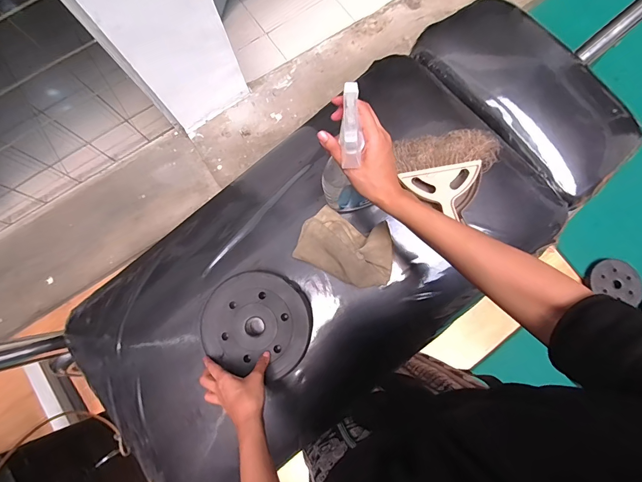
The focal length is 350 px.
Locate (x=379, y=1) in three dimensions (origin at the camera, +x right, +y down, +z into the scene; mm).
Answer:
(281, -1151, 1680)

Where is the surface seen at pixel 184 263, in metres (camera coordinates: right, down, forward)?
(-0.235, 0.039, 0.602)

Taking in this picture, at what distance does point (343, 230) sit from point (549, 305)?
0.949 feet

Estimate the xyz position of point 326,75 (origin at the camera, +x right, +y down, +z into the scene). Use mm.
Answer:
(20, -625, 1318)

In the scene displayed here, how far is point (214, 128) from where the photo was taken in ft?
4.188

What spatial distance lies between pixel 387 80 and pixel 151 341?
2.059 ft

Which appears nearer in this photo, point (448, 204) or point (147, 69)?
point (448, 204)

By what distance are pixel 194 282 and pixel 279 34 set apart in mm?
1482

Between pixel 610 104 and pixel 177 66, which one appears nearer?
pixel 610 104

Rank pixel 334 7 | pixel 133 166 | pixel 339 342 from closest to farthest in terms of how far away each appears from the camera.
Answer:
pixel 339 342 < pixel 133 166 < pixel 334 7

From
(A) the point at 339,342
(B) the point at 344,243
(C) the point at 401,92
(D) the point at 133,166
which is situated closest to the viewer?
(B) the point at 344,243

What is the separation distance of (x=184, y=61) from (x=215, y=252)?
740 millimetres

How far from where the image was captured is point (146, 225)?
1.267 m

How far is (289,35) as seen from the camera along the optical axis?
1661 millimetres

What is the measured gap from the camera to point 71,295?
1.204 meters

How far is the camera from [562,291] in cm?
31.7

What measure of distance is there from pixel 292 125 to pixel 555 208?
921mm

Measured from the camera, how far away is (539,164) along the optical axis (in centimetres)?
64.7

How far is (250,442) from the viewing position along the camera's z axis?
406 mm

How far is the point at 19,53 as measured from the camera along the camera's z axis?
1.800 meters

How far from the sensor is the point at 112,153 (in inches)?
50.04

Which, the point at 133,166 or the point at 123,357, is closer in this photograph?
the point at 123,357

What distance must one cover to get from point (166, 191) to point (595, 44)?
4.334 feet
